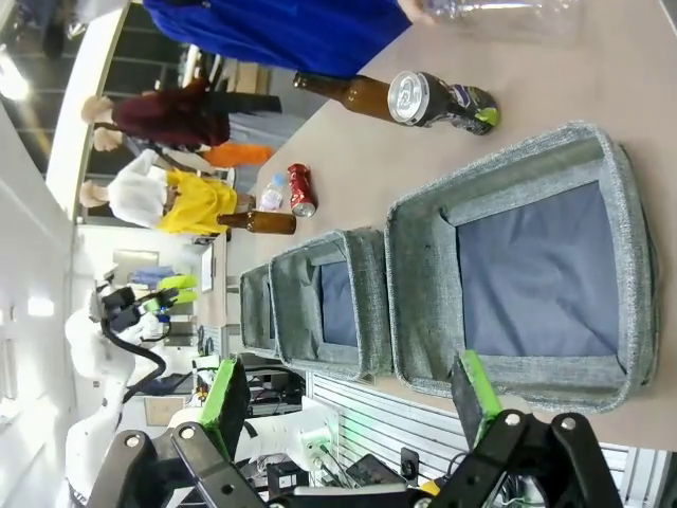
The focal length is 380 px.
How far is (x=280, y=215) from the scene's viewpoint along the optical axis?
935 millimetres

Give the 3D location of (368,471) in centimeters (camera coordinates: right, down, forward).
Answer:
(6.0, 42.8, 70.4)

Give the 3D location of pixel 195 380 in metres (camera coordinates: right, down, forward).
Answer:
(-0.990, 0.811, 2.419)

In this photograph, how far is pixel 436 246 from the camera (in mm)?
477

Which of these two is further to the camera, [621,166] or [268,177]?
[268,177]

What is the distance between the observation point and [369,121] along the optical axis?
2.162 ft

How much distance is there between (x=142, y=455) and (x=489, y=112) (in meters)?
0.446

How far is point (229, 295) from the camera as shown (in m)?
2.752

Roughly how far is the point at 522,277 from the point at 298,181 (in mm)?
592

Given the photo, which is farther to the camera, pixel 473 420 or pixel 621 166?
pixel 621 166

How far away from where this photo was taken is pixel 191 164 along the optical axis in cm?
249.1

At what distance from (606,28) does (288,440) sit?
109.0cm

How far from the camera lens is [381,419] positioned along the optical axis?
834 millimetres

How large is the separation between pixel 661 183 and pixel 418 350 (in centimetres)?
32.7

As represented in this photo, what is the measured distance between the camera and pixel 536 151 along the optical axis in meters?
0.286

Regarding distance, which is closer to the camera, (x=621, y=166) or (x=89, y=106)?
(x=621, y=166)

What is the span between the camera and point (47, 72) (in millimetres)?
3405
